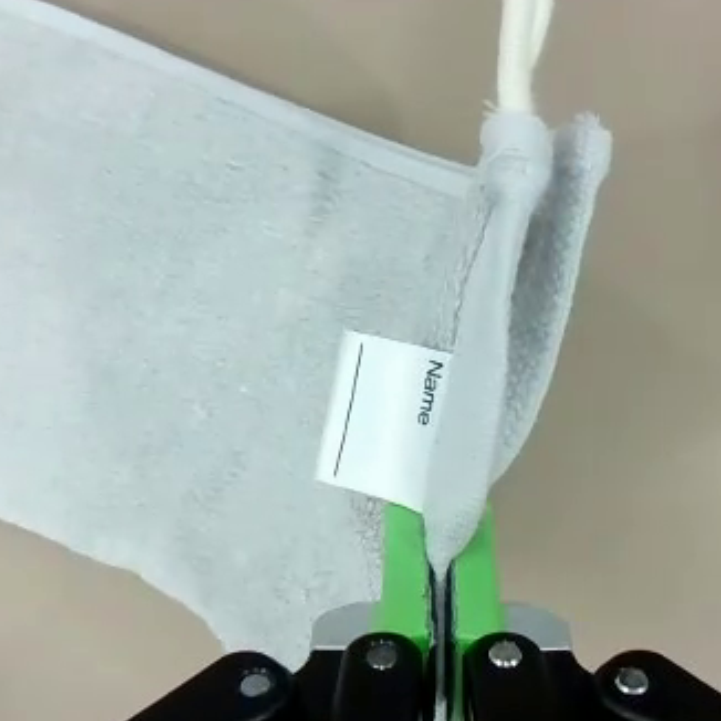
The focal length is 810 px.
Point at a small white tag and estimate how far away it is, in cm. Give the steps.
Position in the image: (377, 423)
Edges: (367, 495), (398, 341)
Apparent span = √((398 − 367)² + (495 − 341)²) = 157 px
True span ≈ 2.8 cm
Distance = focal length × true span ÷ apparent span = 810 × 2.8 ÷ 157 = 14.4 cm
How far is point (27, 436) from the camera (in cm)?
27.1
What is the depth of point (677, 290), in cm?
28.8
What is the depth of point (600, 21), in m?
0.266
